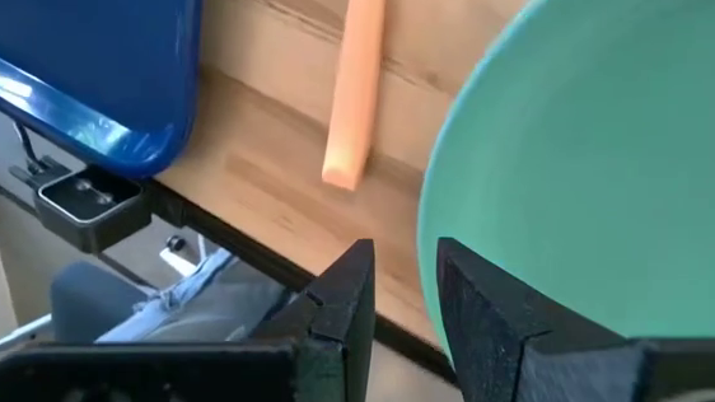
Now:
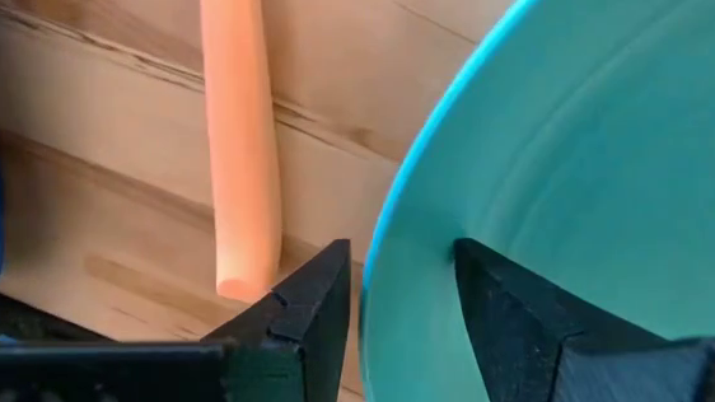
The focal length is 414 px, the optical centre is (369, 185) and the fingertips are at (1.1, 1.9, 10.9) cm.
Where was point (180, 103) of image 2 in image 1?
[320, 50]
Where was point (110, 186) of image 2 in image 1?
[260, 105]
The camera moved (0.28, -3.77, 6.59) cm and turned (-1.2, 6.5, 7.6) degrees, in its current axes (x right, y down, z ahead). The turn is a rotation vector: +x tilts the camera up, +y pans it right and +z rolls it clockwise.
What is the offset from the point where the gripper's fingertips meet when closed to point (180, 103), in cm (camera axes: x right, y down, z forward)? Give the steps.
In image 1: (320, 50)
Lens distortion: small
With the camera's turn undone = (320, 50) rotated by (1.2, -6.5, -7.6) degrees = (252, 48)
Disparity in x = 252 - 180 = 72 px
Pixels from centre = 252 - 369 = -117 px
Depth = (focal length · move right - pixels from centre · move ahead) / disparity = (414 · 0.28 - (-117) · 6.59) / 72 = (115.92 - (-771.03)) / 72 = 886.95 / 72 = 12.3 cm
Right of the camera = (x - centre x) · depth / focal length = (180 - 369) · 12.3 / 414 = -5.6 cm
Down from the camera = (y - centre y) · depth / focal length = (103 - 185) · 12.3 / 414 = -2.4 cm
From the fingertips = (right, down, depth) - fingertips = (-5.6, -2.4, 12.3) - (1.1, 1.9, 10.9) = (-6.7, -4.3, 1.4) cm
Between the fingers? no
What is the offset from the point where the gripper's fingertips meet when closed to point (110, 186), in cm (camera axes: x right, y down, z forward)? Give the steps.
In image 1: (260, 105)
Lens distortion: small
With the camera's turn undone = (260, 105) rotated by (1.2, -6.5, -7.6) degrees = (197, 112)
Disparity in x = 197 - 110 = 87 px
Pixels from centre = 197 - 369 = -172 px
Depth = (focal length · move right - pixels from centre · move ahead) / disparity = (414 · 0.28 - (-172) · 6.59) / 87 = (115.92 - (-1133.48)) / 87 = 1249.4 / 87 = 14.4 cm
Right of the camera = (x - centre x) · depth / focal length = (110 - 369) · 14.4 / 414 = -9.0 cm
Down from the camera = (y - centre y) · depth / focal length = (186 - 185) · 14.4 / 414 = 0.0 cm
From the fingertips = (right, down, depth) - fingertips = (-9.0, 0.0, 14.4) - (1.1, 1.9, 10.9) = (-10.1, -1.9, 3.5) cm
Between the fingers? no
